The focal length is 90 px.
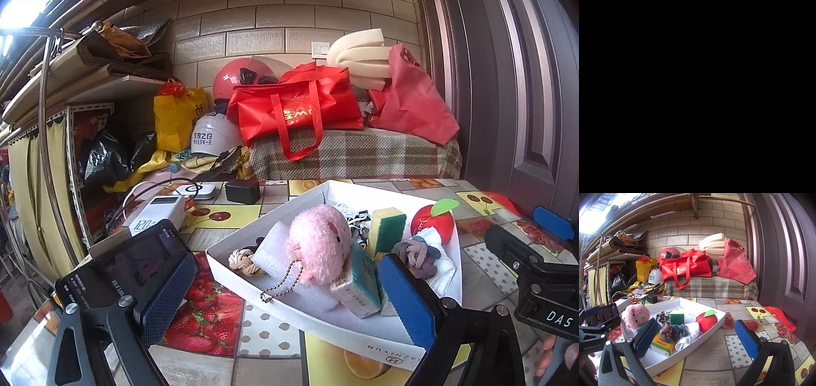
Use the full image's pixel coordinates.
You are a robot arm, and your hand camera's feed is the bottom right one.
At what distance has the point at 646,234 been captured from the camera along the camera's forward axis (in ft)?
3.052

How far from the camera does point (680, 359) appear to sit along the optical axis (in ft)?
0.523

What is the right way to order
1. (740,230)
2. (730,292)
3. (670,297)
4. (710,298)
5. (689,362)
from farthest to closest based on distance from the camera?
(740,230)
(710,298)
(730,292)
(670,297)
(689,362)

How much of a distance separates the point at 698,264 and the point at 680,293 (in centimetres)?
26.8

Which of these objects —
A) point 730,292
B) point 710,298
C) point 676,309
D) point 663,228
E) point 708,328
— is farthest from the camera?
point 663,228

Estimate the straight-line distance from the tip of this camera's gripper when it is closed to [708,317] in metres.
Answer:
0.129

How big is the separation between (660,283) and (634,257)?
460 millimetres

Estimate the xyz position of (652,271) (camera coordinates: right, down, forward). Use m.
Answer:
(-0.447, -0.218, 0.824)

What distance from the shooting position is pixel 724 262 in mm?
614

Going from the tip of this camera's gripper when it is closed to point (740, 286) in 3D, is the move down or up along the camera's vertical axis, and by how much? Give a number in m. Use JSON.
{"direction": "up", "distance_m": 0.085}

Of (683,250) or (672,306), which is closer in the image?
(672,306)

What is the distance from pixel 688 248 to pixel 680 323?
908 millimetres

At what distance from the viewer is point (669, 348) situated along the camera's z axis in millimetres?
166

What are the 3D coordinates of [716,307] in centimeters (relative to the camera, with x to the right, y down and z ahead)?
(10.4, 6.9, 45.3)

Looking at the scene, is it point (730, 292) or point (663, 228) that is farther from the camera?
point (663, 228)

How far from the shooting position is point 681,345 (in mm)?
174

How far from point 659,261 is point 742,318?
81.4 cm

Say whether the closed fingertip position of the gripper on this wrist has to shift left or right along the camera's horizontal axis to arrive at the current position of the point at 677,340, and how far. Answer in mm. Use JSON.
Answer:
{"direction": "left", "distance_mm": 44}

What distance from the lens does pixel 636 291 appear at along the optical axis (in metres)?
0.781

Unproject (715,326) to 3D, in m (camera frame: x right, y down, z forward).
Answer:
(0.056, 0.094, 0.249)

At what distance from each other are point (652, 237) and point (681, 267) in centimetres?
77.9

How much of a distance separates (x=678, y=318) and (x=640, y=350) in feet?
0.642

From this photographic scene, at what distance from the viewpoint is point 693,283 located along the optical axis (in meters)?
0.675

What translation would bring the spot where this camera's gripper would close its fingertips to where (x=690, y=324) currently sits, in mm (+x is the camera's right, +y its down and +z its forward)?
(-19, 45, 108)

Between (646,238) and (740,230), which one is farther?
(646,238)

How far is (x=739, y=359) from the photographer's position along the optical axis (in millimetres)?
159

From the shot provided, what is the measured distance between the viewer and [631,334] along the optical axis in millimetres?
207
